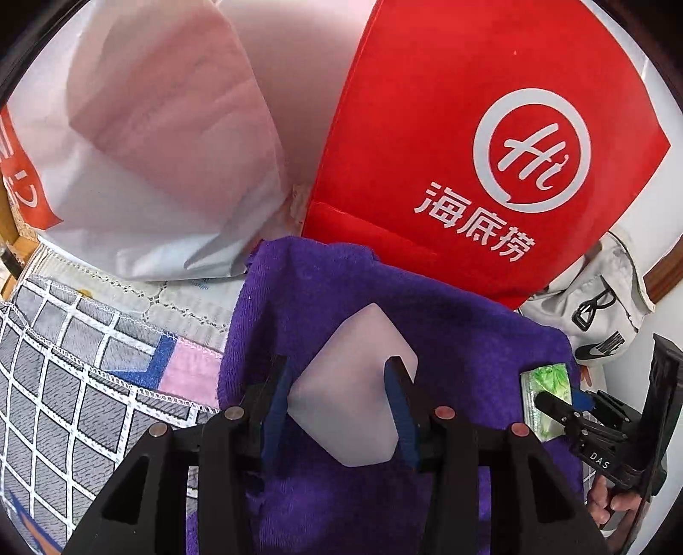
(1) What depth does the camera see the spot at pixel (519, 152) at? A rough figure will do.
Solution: 10 centimeters.
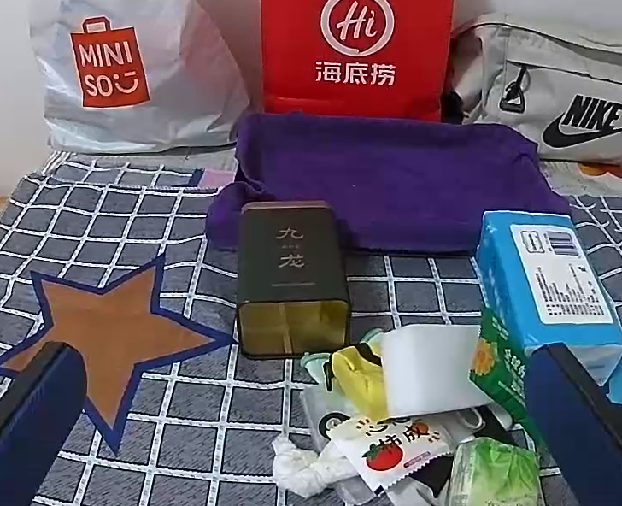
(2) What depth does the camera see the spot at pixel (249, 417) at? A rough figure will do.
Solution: 35 centimeters.
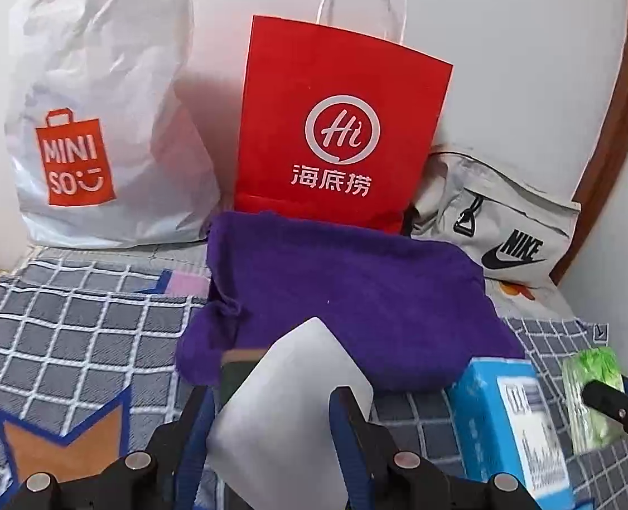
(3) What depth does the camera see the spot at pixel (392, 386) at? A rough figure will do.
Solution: 28 centimeters.
